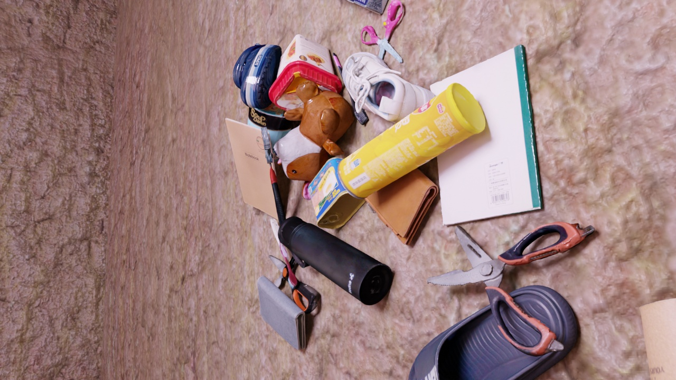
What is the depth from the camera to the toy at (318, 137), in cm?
89.0
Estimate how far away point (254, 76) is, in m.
0.96
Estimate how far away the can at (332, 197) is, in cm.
85.0
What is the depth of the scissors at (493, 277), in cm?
56.0
